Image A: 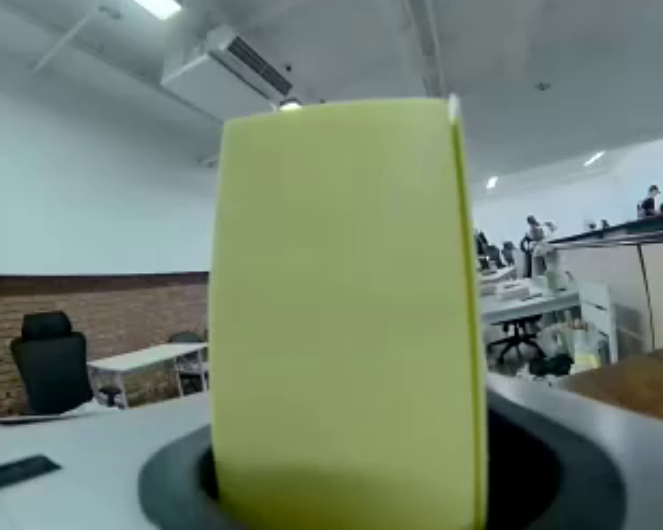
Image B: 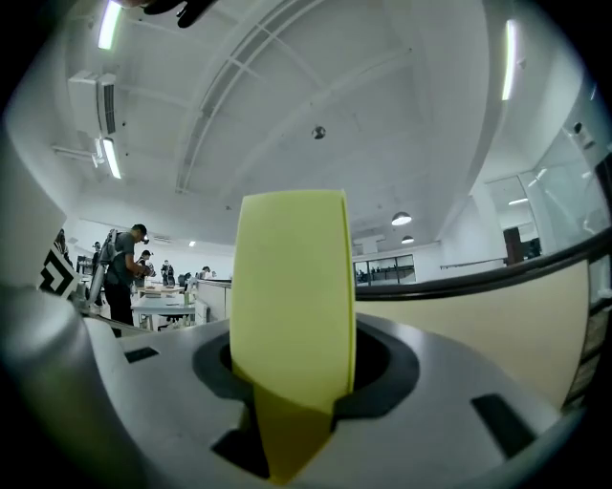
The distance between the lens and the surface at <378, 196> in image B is 4.13 m.
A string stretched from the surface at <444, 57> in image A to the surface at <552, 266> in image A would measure 2.86 m.
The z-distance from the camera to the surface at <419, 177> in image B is 3.15 m.
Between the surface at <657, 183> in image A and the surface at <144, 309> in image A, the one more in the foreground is the surface at <144, 309> in image A.
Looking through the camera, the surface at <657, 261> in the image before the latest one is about 0.89 m away.
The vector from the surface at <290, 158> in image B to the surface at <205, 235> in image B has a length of 3.41 m.
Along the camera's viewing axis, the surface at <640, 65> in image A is 2.89 m out.
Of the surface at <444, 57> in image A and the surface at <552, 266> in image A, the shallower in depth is the surface at <552, 266> in image A.
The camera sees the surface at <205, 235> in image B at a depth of 3.95 m.
